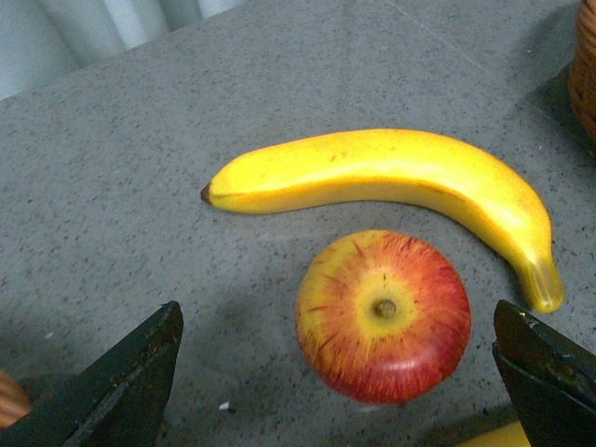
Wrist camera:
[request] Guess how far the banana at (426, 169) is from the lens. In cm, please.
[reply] About 19.7 centimetres.
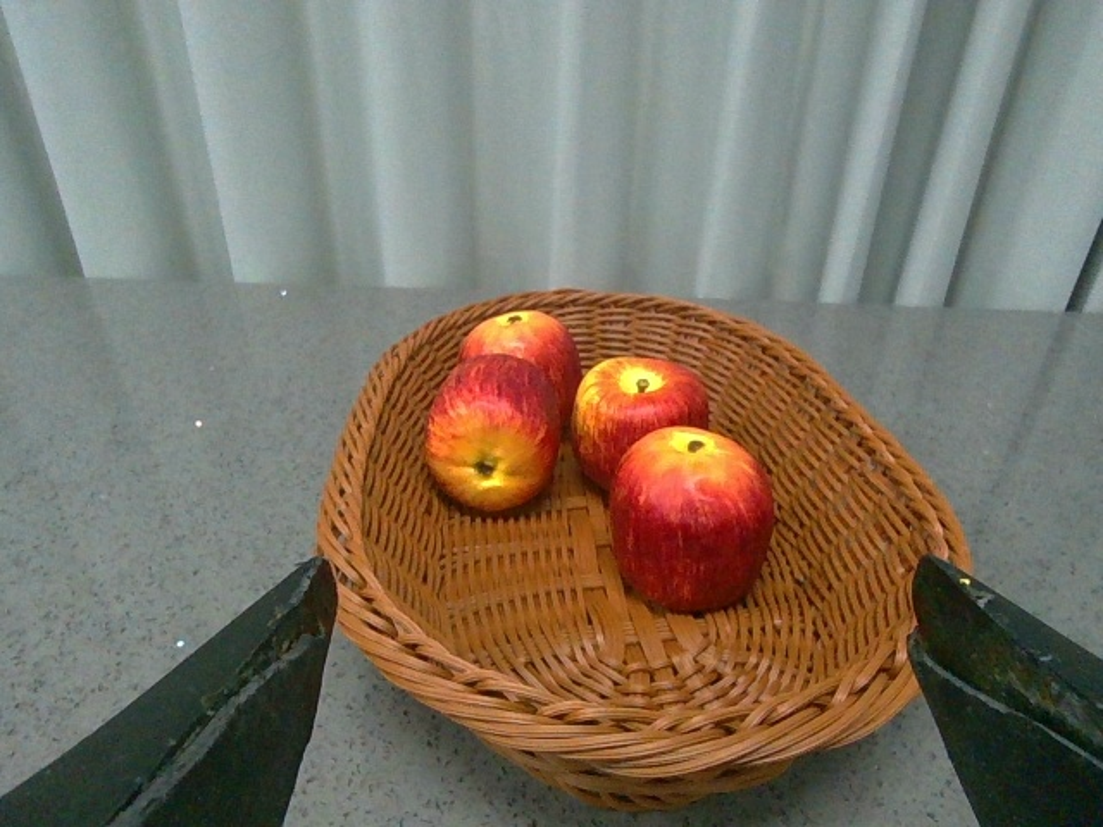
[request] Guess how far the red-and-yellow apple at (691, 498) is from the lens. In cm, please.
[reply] About 25.9 centimetres.
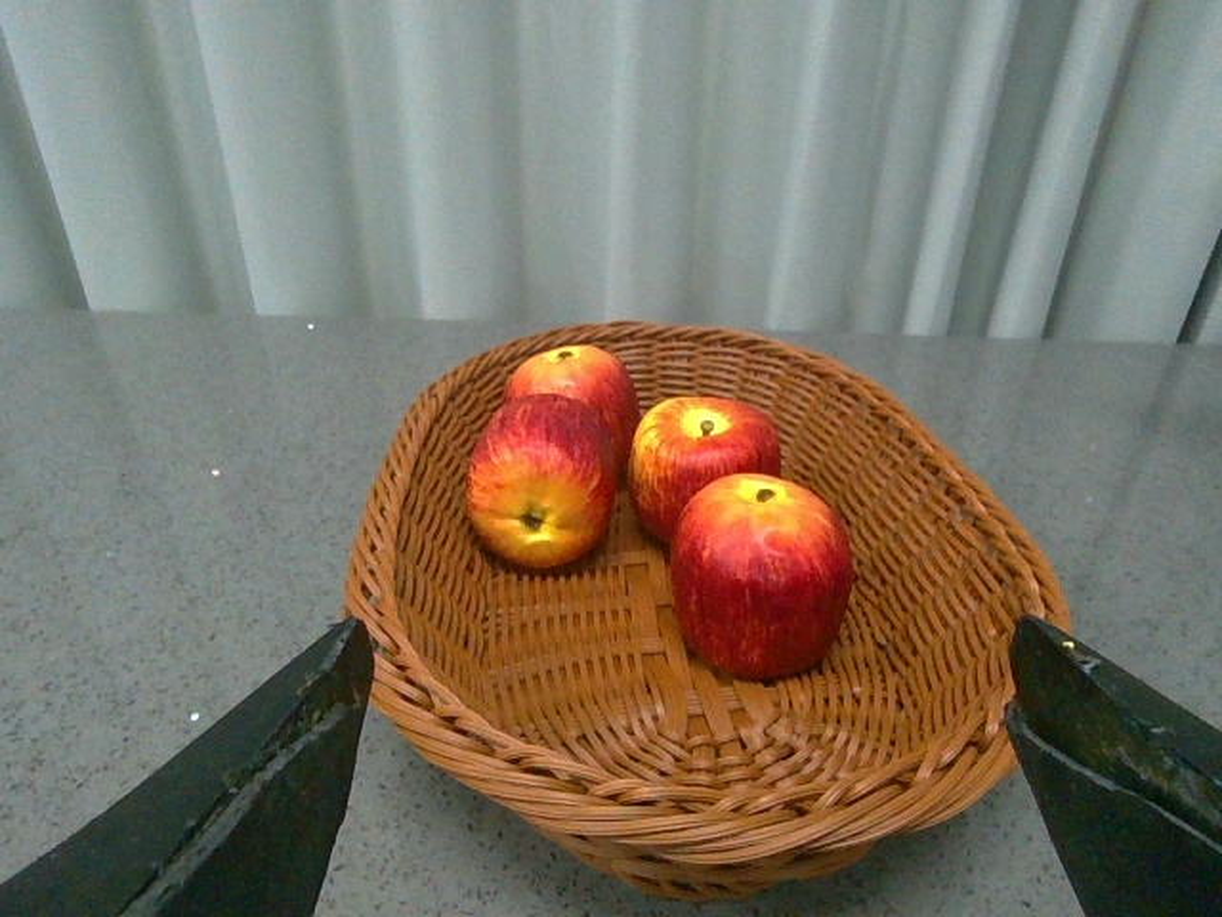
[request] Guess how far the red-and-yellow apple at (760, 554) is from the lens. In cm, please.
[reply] About 25.9 centimetres.
